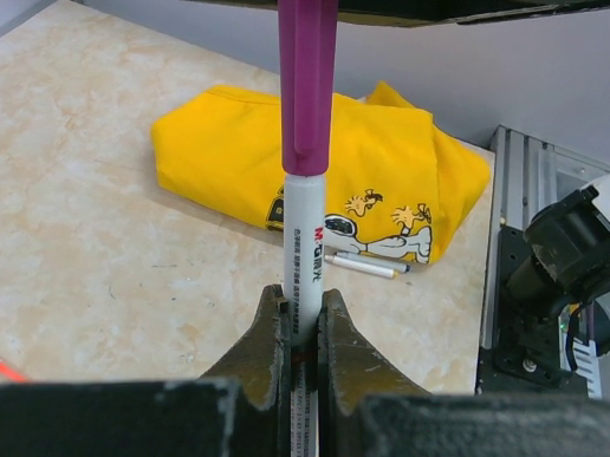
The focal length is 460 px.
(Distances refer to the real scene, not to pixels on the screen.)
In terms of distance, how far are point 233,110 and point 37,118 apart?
235 mm

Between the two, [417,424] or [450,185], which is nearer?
[417,424]

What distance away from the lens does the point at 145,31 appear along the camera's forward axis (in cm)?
70.6

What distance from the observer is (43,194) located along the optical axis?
489mm

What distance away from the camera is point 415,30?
2.107ft

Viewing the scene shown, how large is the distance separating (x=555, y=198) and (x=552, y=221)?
25.3 centimetres

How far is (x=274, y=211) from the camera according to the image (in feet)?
1.593

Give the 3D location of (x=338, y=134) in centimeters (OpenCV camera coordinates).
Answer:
(4.0, -11.1, 54.7)

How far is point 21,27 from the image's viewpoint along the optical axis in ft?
2.150

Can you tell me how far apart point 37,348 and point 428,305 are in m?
0.378

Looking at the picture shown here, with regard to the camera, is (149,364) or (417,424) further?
(149,364)

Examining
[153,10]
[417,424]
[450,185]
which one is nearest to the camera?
[417,424]

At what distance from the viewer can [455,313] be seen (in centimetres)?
49.4

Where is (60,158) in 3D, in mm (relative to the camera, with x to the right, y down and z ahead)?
(-277, -79, 524)

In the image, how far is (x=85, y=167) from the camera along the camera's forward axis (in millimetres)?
523

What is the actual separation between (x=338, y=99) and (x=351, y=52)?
13.2cm

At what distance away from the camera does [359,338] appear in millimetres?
102

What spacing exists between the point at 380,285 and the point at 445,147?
21.3cm

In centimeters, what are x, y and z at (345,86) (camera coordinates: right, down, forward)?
(6.5, -22.4, 73.6)

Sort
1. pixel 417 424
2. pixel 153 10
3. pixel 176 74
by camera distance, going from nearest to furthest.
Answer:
pixel 417 424, pixel 176 74, pixel 153 10

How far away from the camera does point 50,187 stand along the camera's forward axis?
49.7 centimetres

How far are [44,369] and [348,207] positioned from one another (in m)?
0.316

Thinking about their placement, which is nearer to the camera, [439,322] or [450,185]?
[439,322]
